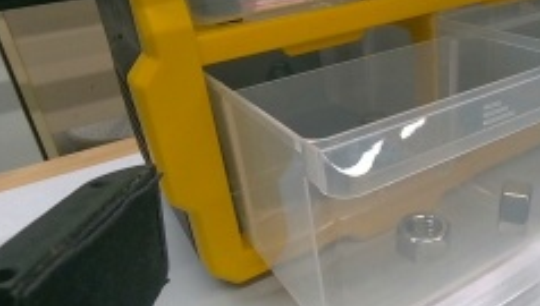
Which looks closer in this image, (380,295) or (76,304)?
(76,304)

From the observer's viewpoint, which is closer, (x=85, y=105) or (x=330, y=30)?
(x=330, y=30)

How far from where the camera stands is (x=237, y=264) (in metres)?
0.22

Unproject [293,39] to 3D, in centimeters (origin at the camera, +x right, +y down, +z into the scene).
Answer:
(1.0, -4.7, 20.5)

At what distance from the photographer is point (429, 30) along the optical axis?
0.23m

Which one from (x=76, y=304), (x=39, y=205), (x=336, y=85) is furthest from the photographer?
(x=39, y=205)

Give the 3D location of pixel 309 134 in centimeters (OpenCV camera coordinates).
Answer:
(1.9, -0.9, 23.3)

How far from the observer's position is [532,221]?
195mm

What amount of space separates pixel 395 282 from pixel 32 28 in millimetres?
1289

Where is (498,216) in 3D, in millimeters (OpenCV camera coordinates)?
(91, 25, 185)

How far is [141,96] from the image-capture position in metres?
0.19

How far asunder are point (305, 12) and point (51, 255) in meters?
0.16

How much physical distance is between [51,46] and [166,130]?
1.22 metres

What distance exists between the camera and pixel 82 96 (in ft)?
4.43

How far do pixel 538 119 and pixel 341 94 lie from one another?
0.10 m

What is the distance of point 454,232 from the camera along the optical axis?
0.18 metres

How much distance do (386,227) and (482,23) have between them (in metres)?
0.14

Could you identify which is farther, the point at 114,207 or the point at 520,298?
the point at 520,298

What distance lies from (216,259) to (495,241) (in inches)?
4.68

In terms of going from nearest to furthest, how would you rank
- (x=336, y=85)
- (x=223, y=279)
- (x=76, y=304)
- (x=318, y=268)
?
(x=76, y=304) → (x=318, y=268) → (x=336, y=85) → (x=223, y=279)

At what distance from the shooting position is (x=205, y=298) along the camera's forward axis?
23.9cm

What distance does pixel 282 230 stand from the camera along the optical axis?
0.591 feet

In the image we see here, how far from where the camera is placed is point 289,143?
0.14 m
